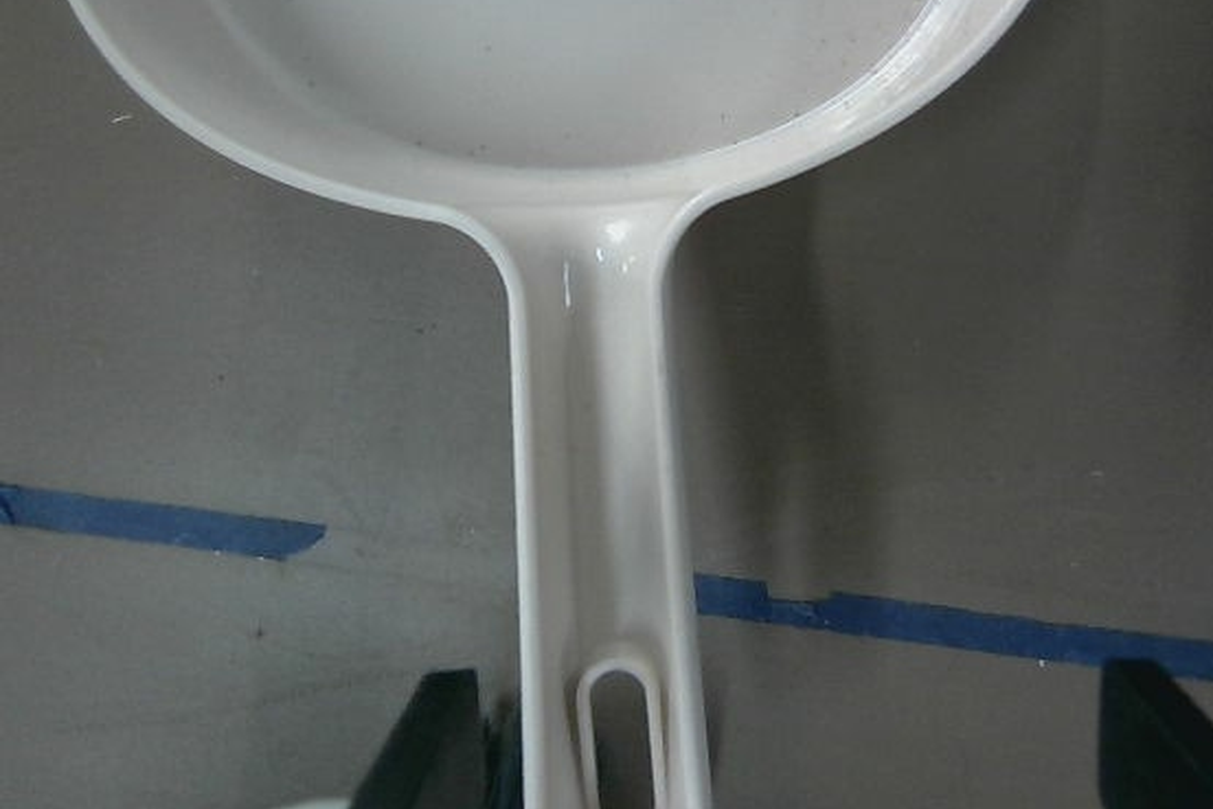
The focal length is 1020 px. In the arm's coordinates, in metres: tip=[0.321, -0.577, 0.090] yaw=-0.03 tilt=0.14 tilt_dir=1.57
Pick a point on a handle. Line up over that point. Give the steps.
Handle: pixel (602, 518)
Spot straight below the gripper: (758, 564)
Error right in the image ≈ -0.030 m
Error up in the image ≈ 0.024 m
Image right, in the arm's axes = (cos(yaw), sin(yaw)) = (cos(-0.03), sin(-0.03)) = (1.000, -0.030)
Image up, in the arm's axes = (-sin(yaw), cos(yaw)) = (0.030, 1.000)
Move = error right * image right + error up * image up = -0.030 * (1.000, -0.030) + 0.024 * (0.030, 1.000) = (-0.029, 0.025) m
Target = tip + move = (0.321, -0.577) + (-0.029, 0.025) = (0.292, -0.552) m
Distance to move = sqrt((-0.029)^2 + 0.025^2) = 0.038 m
Lined up already (within 0.02 m)? 0.038 >= 0.02, so no
